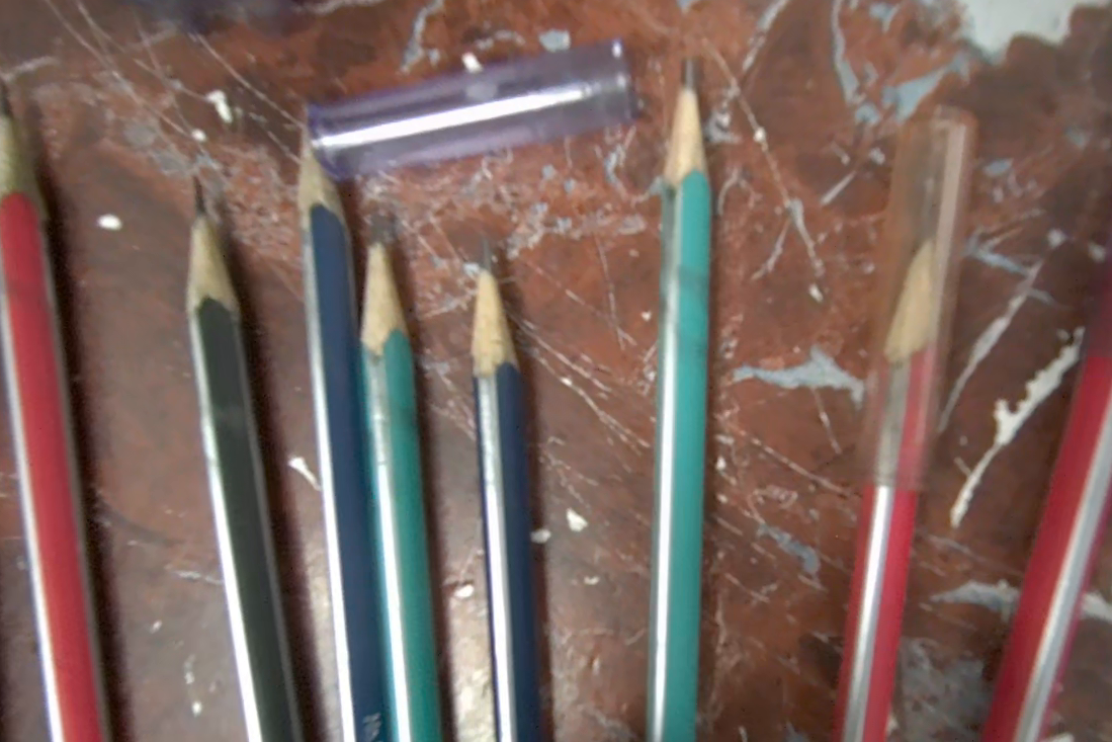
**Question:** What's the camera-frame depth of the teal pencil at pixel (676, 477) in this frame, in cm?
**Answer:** 9.9 cm

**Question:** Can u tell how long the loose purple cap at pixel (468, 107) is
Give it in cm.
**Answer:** 4.7 cm

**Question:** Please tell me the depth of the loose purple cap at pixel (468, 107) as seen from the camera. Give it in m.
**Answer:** 0.095 m

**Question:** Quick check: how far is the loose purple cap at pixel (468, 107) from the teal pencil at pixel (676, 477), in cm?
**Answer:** 5.6 cm

